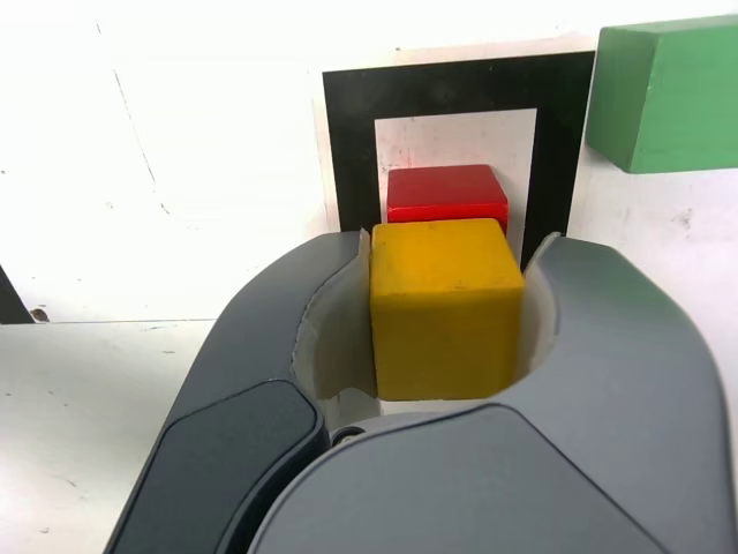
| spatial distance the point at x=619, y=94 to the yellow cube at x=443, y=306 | 3.8 inches |
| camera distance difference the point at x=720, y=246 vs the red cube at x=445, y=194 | 1.5 inches |
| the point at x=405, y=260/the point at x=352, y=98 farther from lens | the point at x=352, y=98 |
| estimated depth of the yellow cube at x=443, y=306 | 4.5 inches |
